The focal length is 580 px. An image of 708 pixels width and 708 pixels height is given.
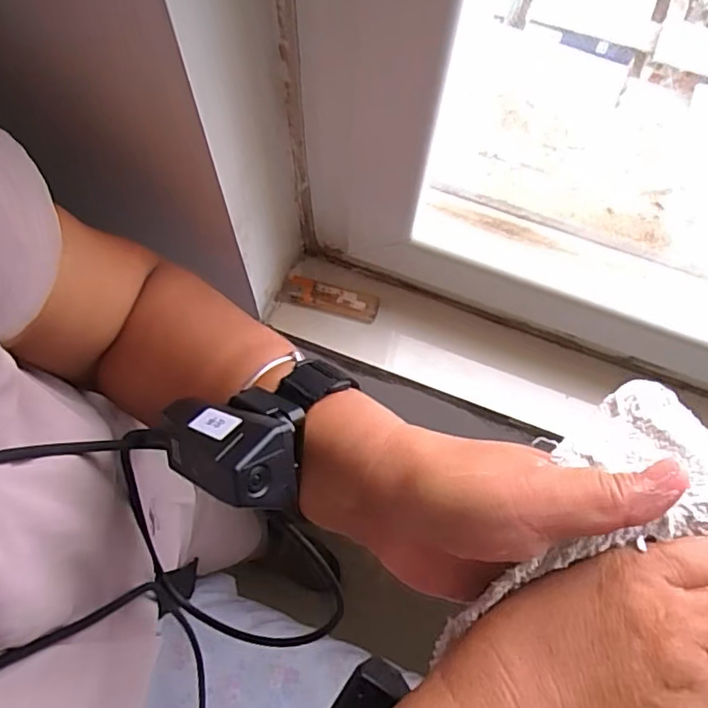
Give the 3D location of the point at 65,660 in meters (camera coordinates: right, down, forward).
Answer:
(-0.125, 0.132, 0.254)

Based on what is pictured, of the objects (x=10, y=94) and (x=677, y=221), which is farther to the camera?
(x=677, y=221)

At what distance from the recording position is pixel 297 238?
50.2cm

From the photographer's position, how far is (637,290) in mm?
487

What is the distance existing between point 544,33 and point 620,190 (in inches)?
6.71

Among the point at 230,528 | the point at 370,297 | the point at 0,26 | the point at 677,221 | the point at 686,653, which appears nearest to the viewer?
the point at 686,653

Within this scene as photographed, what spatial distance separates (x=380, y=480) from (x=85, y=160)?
0.280 metres

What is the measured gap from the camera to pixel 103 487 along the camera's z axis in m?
0.282

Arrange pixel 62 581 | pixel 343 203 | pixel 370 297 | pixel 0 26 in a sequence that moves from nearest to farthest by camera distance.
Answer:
pixel 62 581 < pixel 0 26 < pixel 343 203 < pixel 370 297

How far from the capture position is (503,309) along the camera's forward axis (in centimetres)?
48.4

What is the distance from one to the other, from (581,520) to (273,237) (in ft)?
1.098

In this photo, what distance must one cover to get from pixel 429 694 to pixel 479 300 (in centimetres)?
32.4

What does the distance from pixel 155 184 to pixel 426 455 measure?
25.7 centimetres

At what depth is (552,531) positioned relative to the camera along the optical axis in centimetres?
21.1

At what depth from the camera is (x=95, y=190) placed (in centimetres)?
38.2

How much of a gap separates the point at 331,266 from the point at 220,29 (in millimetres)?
233

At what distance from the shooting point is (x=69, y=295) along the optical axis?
270mm

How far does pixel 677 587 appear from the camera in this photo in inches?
8.60

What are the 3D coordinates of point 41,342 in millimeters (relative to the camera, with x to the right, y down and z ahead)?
(-148, -6, 275)

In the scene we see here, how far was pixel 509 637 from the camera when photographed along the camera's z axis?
0.220 meters

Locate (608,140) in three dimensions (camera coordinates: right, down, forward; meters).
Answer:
(0.270, -0.227, 0.607)

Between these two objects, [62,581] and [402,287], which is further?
[402,287]

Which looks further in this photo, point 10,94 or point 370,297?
point 370,297
